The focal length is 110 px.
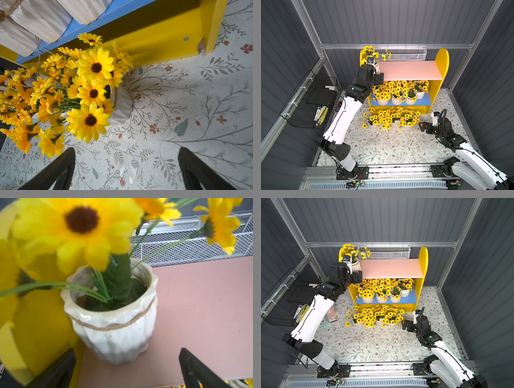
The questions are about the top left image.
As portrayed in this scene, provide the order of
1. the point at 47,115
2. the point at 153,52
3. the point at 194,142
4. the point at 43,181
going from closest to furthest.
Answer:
the point at 43,181, the point at 47,115, the point at 194,142, the point at 153,52

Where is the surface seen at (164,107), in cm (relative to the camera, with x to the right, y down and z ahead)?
(7.8, 2.3, 21.8)

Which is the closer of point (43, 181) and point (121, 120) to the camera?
point (43, 181)

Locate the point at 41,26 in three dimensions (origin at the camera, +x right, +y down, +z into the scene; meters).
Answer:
(-0.152, -0.115, 0.192)

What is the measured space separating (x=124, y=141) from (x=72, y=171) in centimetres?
15.6

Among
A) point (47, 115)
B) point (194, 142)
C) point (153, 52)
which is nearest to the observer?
point (47, 115)

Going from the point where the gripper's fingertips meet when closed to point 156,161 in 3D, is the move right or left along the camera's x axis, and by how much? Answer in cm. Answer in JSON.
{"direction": "right", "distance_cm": 5.2}

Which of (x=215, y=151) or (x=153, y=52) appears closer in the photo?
(x=215, y=151)

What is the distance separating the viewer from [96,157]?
0.26 m

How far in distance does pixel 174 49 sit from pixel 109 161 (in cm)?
27.5

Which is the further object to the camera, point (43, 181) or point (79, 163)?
point (79, 163)

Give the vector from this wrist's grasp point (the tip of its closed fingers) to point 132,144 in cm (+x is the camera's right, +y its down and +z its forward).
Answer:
(0.9, 4.8, 13.2)

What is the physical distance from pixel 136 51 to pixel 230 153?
26.1 centimetres

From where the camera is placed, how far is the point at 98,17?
166 millimetres

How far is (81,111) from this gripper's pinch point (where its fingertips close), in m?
0.06

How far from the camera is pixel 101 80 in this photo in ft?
0.36

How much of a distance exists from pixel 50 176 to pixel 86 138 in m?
0.05

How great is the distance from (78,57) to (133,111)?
154 millimetres

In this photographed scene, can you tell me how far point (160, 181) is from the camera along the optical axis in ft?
0.61

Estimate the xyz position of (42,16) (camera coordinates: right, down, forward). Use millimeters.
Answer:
(-144, -125, 182)

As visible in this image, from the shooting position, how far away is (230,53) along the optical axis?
18.9cm

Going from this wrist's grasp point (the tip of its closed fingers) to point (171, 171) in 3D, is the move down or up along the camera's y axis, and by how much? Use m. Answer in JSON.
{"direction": "down", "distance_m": 0.072}

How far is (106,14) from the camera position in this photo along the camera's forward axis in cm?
16.0

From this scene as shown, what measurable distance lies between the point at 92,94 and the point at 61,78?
11.7 cm

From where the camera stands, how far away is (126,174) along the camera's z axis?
21.5 cm

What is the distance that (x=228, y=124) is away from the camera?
163 mm

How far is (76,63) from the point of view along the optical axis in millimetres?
198
